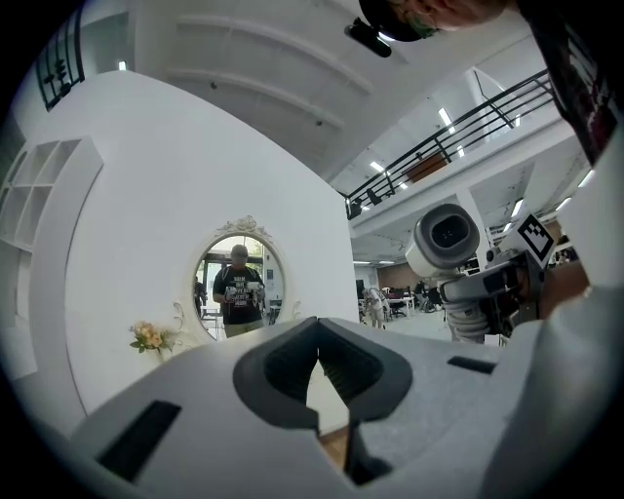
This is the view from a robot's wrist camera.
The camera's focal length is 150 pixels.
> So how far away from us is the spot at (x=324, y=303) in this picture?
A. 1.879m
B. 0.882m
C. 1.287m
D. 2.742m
B
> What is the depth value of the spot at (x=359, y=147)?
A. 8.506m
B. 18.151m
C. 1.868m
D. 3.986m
D
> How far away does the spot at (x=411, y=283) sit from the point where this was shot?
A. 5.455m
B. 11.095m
A
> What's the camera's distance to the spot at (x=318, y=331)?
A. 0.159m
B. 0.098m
B
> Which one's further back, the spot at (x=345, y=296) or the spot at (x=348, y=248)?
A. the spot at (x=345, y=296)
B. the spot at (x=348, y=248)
B
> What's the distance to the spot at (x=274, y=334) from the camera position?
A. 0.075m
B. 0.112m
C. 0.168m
A
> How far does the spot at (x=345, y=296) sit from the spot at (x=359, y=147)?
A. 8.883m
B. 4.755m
B
